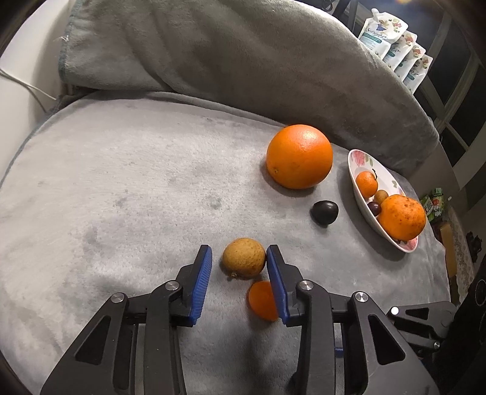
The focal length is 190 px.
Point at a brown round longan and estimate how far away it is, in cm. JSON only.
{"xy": [244, 258], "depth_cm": 11.0}
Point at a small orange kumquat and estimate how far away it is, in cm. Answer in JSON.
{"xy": [263, 301], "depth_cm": 10.3}
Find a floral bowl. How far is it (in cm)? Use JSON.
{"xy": [386, 175], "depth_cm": 26.1}
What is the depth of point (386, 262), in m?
0.17
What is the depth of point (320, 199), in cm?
19.7
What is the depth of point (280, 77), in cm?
20.5
